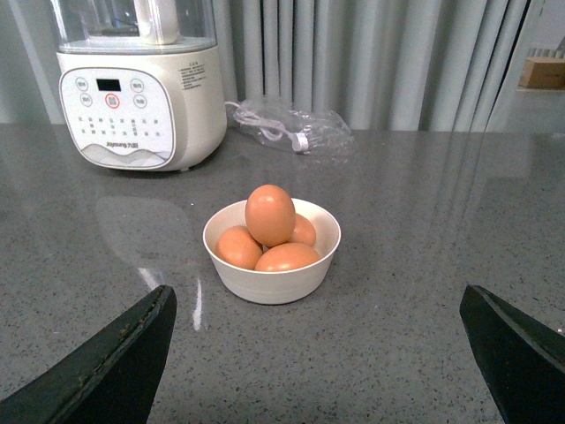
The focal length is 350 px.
(1) Of the point at (214, 288) and the point at (29, 380), which has the smaller depth?
Solution: point at (29, 380)
(2) Of the point at (40, 220) and the point at (47, 338), which has the smaller depth?
Solution: point at (47, 338)
(3) Of the point at (271, 319) and the point at (135, 335), which has the smaller depth?
Solution: point at (135, 335)
(4) The point at (327, 246) is how far from the camera in meters?
Solution: 0.316
(5) How much distance lies between the point at (29, 380) and the point at (40, 220), point to point in meters?
Solution: 0.239
(6) What is the direct line distance between the point at (214, 288) and the point at (271, 319) in meters?
Solution: 0.063
